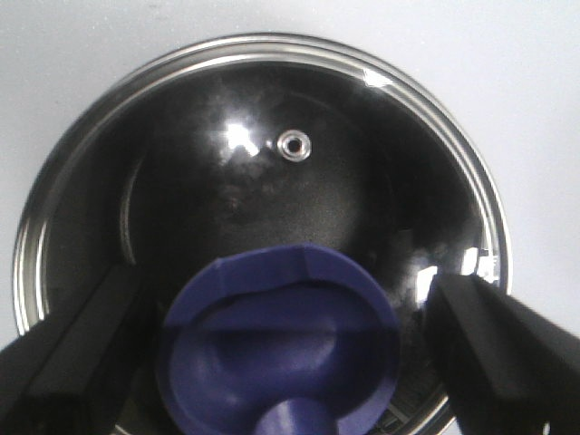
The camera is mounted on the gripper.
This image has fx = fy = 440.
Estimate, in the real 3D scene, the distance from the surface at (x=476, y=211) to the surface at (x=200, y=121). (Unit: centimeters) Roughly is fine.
14 cm
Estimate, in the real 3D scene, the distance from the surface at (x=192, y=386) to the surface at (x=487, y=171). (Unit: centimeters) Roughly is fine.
12 cm
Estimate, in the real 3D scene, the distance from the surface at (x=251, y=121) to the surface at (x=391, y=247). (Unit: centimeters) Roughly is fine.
10 cm
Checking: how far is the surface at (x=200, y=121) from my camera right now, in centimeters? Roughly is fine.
22 cm
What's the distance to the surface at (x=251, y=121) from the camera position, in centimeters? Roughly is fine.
23 cm
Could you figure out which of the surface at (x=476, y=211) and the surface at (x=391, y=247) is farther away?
the surface at (x=391, y=247)
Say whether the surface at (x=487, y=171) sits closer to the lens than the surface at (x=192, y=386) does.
no
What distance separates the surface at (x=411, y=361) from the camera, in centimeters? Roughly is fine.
18 cm
